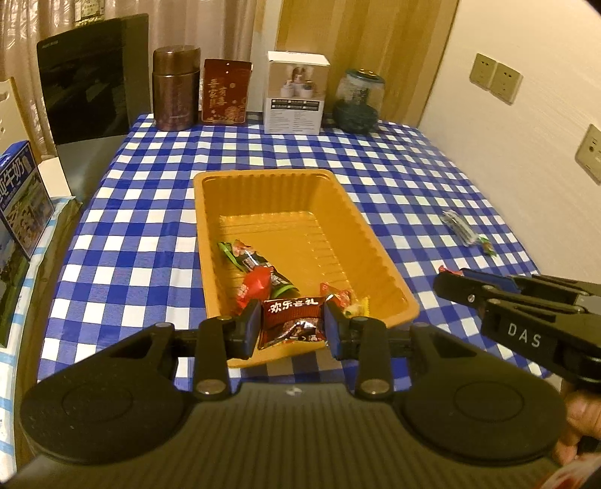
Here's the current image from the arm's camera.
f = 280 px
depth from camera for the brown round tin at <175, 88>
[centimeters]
51.3 centimeters
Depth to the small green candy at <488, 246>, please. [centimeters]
44.3 centimeters
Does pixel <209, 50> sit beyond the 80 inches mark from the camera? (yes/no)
no
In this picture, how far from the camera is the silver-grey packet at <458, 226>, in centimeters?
45.8 centimeters
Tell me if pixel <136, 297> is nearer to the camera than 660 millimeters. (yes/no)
yes
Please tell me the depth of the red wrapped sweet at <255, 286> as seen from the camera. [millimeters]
284 millimeters
